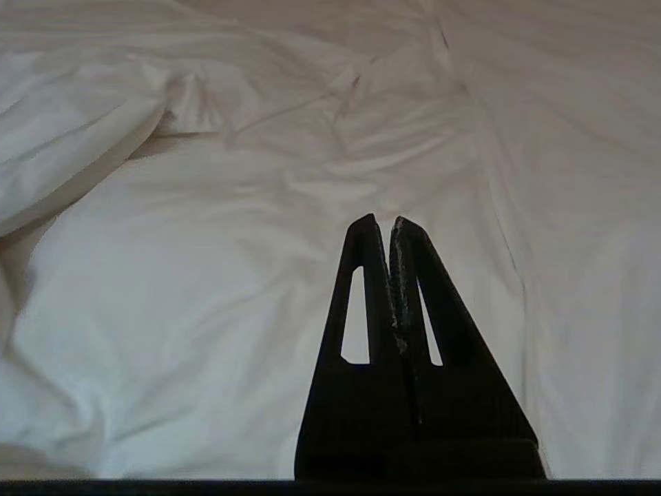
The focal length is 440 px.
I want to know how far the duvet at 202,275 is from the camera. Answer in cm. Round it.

39 cm

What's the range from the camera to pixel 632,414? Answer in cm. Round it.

31 cm

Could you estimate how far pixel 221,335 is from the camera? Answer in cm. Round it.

37 cm

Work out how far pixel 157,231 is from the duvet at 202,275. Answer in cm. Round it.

6 cm

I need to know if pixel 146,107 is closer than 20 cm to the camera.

no

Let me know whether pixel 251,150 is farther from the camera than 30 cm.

yes

